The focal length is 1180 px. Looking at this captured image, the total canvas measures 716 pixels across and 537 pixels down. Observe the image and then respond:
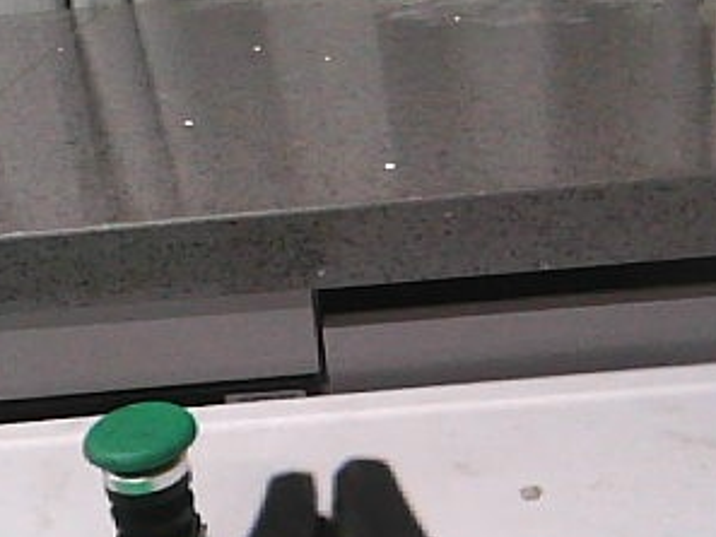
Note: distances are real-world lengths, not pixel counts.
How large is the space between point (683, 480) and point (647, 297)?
10.3cm

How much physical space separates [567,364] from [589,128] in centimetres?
12.1

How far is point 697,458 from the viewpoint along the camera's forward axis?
49.3 cm

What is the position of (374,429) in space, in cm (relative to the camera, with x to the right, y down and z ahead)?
(0.7, 7.3, 53.7)

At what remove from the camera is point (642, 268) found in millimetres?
557

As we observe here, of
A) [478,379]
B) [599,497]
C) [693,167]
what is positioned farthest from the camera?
[478,379]

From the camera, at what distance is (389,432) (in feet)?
1.751

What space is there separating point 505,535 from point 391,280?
0.433 ft

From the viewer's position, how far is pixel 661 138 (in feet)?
1.883

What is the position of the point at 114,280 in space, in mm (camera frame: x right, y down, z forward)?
(-111, 5, 538)

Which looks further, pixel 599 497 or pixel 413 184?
pixel 413 184

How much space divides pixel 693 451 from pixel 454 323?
0.121 metres

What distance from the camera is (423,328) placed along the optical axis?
561mm

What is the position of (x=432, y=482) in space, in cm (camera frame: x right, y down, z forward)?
(3.1, 8.8, 49.3)

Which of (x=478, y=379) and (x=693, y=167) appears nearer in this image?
(x=693, y=167)

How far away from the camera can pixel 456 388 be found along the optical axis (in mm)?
563

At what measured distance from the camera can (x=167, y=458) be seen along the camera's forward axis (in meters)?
0.392

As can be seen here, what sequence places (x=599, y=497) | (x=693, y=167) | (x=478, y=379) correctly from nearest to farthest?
(x=599, y=497) < (x=693, y=167) < (x=478, y=379)

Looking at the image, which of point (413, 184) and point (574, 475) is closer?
point (574, 475)

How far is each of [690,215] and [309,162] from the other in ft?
0.608

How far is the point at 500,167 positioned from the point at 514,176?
0.015 meters

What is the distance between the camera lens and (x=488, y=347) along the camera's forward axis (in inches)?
22.25

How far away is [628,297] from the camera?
0.556m
